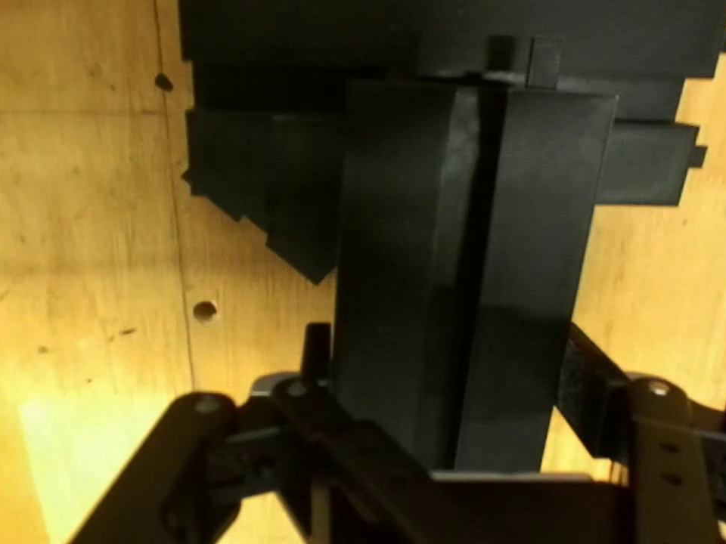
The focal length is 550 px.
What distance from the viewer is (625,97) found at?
0.17 m

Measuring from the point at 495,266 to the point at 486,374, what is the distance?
30mm

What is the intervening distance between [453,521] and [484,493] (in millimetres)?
20

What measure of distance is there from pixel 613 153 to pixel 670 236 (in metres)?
0.08

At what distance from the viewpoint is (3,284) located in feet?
0.71

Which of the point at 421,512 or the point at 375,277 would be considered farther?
the point at 375,277

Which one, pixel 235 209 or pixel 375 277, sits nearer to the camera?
pixel 375 277

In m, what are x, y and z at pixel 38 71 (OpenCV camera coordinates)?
(-0.113, -0.070, 0.189)

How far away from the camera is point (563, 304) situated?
143 millimetres

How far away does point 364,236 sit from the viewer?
13.6 cm

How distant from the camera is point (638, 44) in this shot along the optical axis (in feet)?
0.53

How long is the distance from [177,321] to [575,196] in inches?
6.38

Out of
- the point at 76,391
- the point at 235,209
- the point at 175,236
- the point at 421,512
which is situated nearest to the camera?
the point at 421,512

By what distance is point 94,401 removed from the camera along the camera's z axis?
0.778ft

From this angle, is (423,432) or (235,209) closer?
(423,432)

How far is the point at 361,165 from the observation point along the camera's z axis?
131 millimetres

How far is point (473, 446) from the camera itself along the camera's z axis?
153 mm

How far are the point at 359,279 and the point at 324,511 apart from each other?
0.06m

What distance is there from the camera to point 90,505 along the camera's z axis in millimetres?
257

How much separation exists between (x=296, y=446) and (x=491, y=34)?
0.396 feet

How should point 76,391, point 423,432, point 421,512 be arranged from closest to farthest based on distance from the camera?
point 421,512 → point 423,432 → point 76,391

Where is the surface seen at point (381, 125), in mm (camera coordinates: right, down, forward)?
(4, -34, 129)

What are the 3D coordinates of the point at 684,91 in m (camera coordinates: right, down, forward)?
(0.118, -0.066, 0.210)
